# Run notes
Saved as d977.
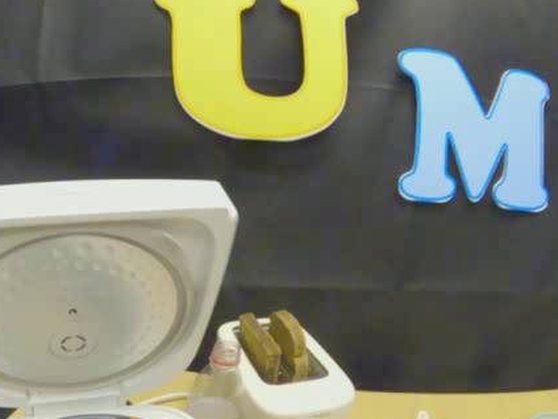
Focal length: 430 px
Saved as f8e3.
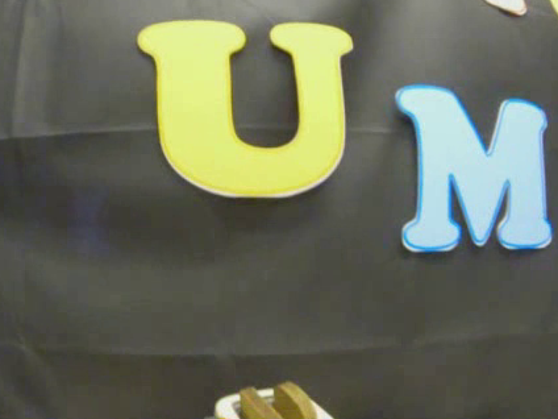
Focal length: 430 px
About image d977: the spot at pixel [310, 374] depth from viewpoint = 523 millimeters.
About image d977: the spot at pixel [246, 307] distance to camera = 759 millimeters.
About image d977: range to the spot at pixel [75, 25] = 668 millimeters.
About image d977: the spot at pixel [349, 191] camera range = 748 millimeters.
